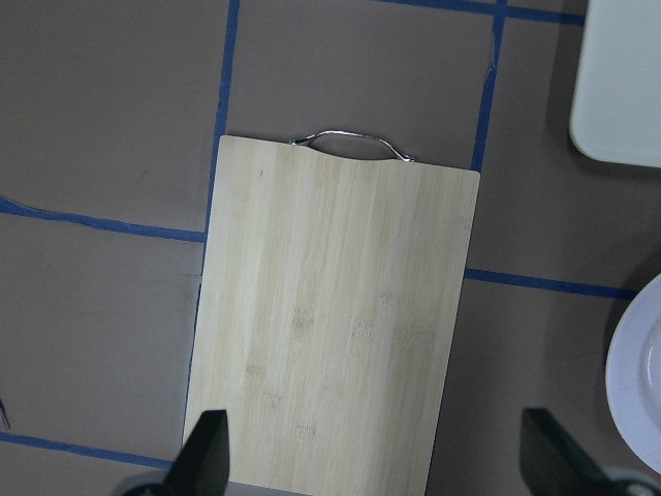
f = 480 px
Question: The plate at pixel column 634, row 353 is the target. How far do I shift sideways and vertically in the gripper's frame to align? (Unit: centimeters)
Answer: 25.8 cm right; 6.4 cm down.

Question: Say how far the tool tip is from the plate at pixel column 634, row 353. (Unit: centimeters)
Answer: 37.4 cm.

